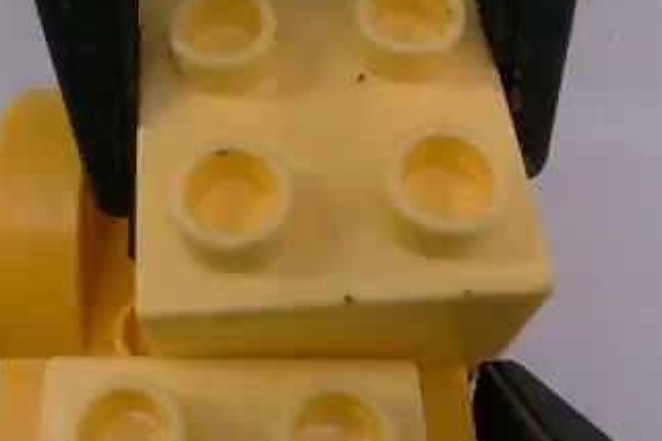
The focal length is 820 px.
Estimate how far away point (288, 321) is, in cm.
6.3
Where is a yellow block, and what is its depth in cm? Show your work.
Location: (336, 206)
Opposite edges: (139, 151), (518, 151)
Apparent size = 518 − 139 = 379 px
Actual size ≈ 3.1 cm
Depth = focal length × actual size ÷ apparent size = 820 × 3.1 ÷ 379 = 6.7 cm
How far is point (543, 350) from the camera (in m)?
0.109
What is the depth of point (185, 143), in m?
0.068
